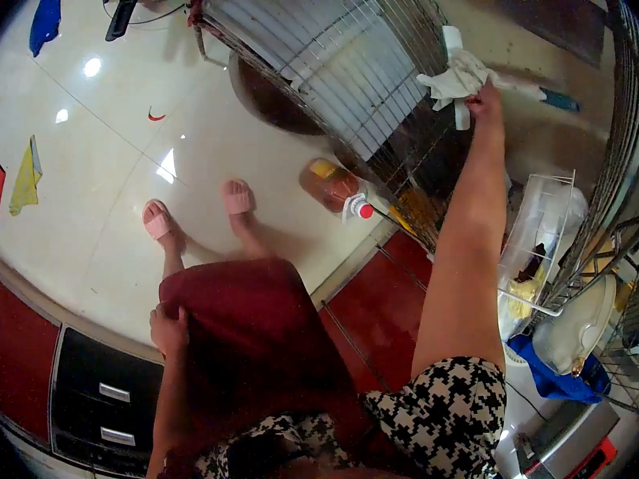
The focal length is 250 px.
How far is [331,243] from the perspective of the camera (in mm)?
1247

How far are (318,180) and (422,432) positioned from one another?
0.76 meters

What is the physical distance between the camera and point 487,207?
24.1 centimetres

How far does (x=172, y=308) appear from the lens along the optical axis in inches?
18.22

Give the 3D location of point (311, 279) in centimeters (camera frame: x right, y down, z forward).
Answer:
(-4.1, 20.8, 128.0)

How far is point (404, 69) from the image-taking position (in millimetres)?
333

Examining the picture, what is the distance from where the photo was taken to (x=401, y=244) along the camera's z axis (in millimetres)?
1171

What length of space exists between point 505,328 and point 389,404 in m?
0.21

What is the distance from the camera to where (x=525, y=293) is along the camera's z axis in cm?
21.4

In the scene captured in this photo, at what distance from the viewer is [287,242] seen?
1185 mm

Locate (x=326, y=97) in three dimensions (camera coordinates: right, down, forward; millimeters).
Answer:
(9, -220, 337)

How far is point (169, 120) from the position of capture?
0.61m

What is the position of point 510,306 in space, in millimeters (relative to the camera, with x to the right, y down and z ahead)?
(252, 91, 245)

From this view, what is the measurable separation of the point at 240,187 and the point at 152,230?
354 millimetres

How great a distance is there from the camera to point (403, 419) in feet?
0.48
